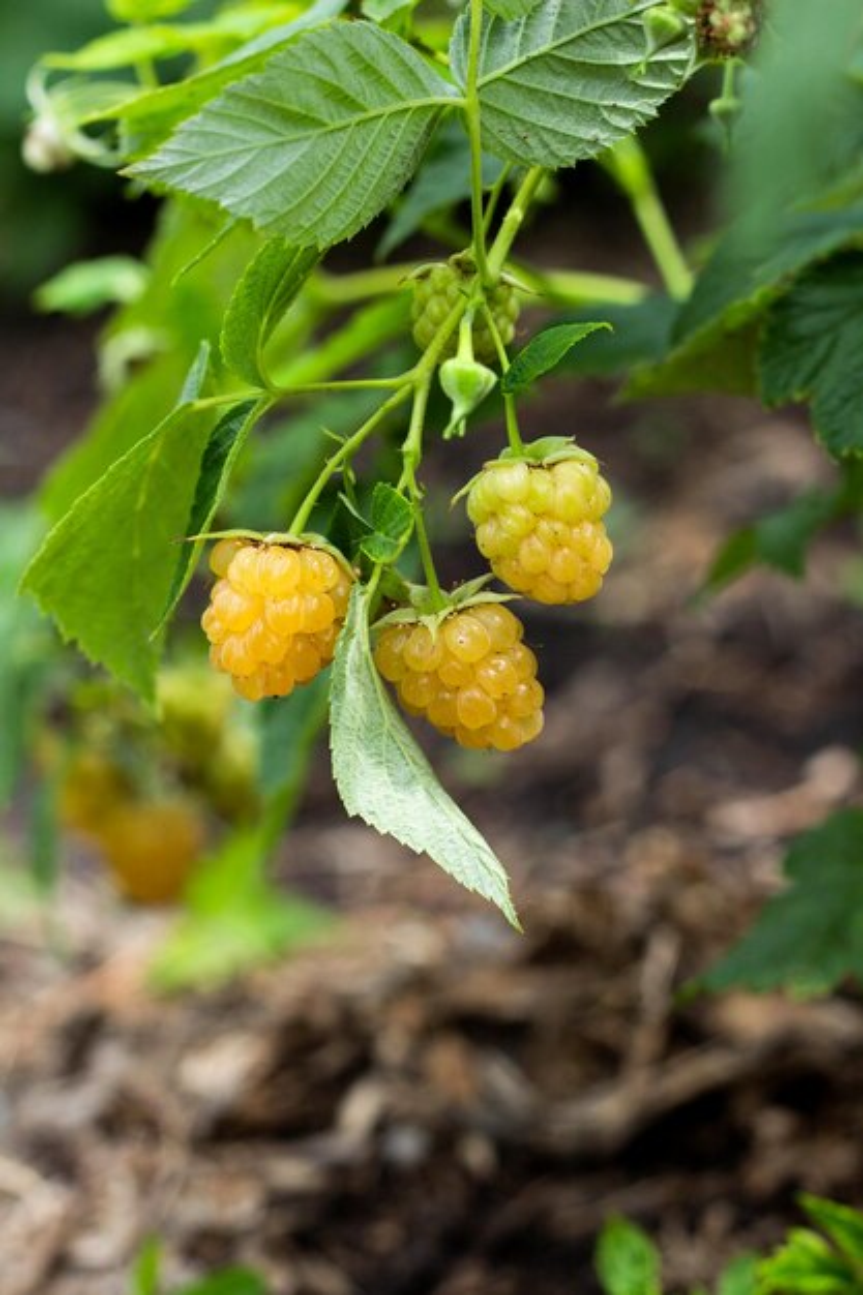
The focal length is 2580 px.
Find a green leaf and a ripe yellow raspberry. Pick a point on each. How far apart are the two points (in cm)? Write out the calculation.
Green leaf: pixel (398, 772), depth ≈ 30.3 cm
Ripe yellow raspberry: pixel (466, 677), depth ≈ 30.6 cm
Offset in the image plane ≈ 1.4 cm
Depth offset = 30.6 − 30.3 = 0.3 cm
Total distance = √(offset in the image plane² + depth offset²) = √(1.4² + 0.3²) = 1.4 cm
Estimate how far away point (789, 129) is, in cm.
23.7
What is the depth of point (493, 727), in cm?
31.0
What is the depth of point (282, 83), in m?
0.305
